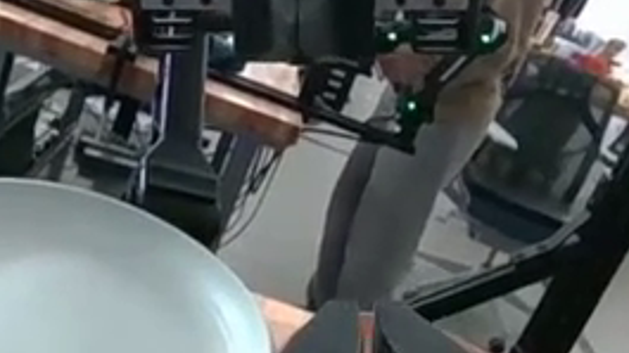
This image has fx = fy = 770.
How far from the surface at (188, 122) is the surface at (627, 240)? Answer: 38.8cm
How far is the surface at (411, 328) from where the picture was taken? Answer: 9.3cm
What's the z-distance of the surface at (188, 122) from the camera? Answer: 67.7cm
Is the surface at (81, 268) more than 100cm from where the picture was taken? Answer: no
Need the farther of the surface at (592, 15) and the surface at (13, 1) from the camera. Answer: the surface at (592, 15)
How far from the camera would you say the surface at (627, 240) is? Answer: 64.6cm
